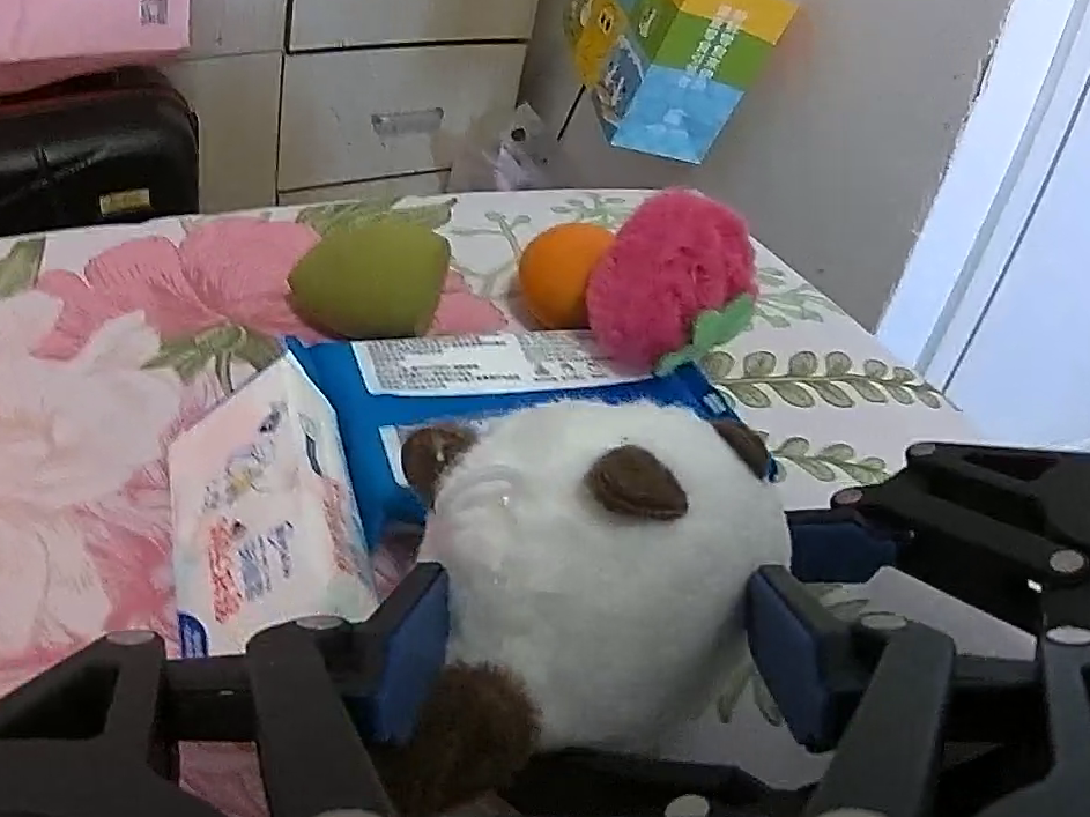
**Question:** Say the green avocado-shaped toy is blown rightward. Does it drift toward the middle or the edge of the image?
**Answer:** The middle.

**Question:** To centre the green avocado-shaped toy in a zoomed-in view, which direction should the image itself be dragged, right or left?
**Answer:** Right.

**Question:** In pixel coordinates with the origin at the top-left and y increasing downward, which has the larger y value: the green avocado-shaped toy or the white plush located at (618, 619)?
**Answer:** The white plush.

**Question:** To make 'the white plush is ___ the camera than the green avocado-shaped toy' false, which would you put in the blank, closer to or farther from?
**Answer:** Farther from.

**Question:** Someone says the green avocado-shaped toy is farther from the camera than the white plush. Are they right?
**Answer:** Yes.

